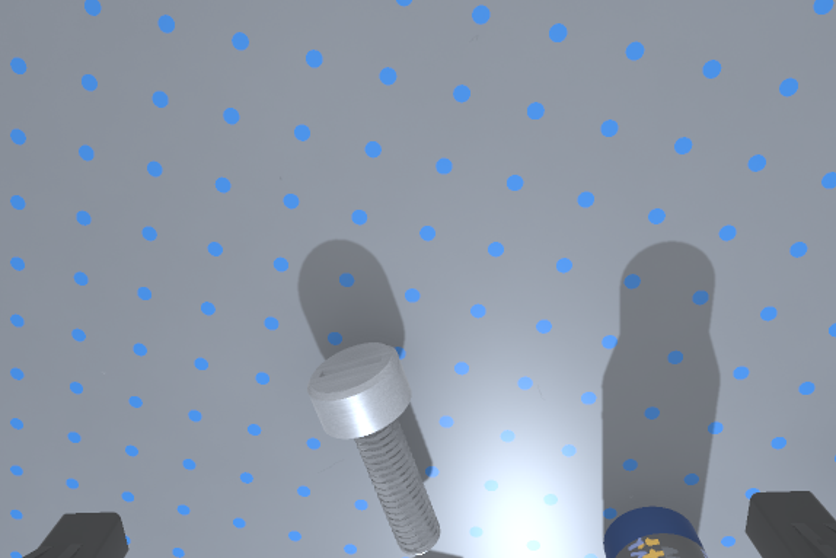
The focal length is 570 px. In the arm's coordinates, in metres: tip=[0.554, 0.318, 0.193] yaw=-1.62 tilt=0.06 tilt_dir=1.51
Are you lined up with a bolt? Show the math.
Bolt: pixel (363, 407)
Spot straight below the gripper: (447, 229)
Gap right in the picture: about -0.032 m
Gap up in the picture: about -0.056 m
Picture right, in the arm's axes = (cos(yaw), sin(yaw)) = (cos(-1.62), sin(-1.62)) = (-0.049, -0.999)
Picture up, in the arm's axes = (-sin(yaw), cos(yaw)) = (0.999, -0.049)
Move = gap right * picture right + gap up * picture up = -0.032 * (-0.049, -0.999) + (-0.056) * (0.999, -0.049) = (-0.054, 0.035) m
Target = tip + move = (0.554, 0.318) + (-0.054, 0.035) = (0.500, 0.353) m
Length of the move = sqrt((-0.054)^2 + 0.035^2) = 0.064 m
Lined up (within 0.02 m)? 0.064 >= 0.02, so no
